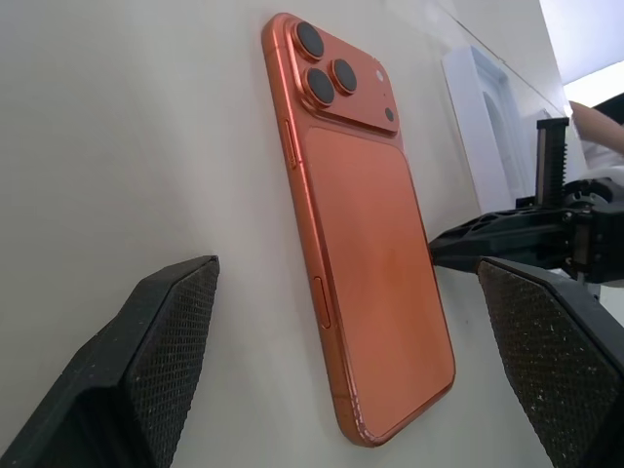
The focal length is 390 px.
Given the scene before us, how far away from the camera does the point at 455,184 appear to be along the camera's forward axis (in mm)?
244

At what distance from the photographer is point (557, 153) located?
20.6 cm

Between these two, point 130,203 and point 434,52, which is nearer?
point 130,203

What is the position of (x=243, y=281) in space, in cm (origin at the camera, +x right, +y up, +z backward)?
(-2.0, -1.3, -10.8)

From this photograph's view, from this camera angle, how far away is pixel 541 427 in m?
0.07

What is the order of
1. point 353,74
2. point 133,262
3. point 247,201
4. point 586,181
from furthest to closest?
point 586,181
point 353,74
point 247,201
point 133,262

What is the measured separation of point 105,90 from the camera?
9.2 cm

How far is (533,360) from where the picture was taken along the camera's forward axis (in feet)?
0.24

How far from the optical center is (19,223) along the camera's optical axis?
0.07 meters

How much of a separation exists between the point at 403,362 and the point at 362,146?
3.34 inches

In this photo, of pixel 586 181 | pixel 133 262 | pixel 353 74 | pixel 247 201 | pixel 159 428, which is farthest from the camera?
pixel 586 181

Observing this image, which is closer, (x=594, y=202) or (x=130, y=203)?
(x=130, y=203)

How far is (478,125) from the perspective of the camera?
26.8 cm

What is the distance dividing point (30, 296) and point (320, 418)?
0.277 ft

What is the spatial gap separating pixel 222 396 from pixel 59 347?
0.04 meters

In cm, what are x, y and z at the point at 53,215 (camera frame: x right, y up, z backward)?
(-5.4, 0.4, -7.9)

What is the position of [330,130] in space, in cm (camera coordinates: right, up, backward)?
(0.6, 3.8, -14.1)

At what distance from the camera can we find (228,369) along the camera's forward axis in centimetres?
9.8

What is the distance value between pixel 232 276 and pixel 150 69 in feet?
0.20

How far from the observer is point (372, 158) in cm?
16.0

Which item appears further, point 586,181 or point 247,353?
point 586,181

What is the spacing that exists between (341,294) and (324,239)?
0.02m
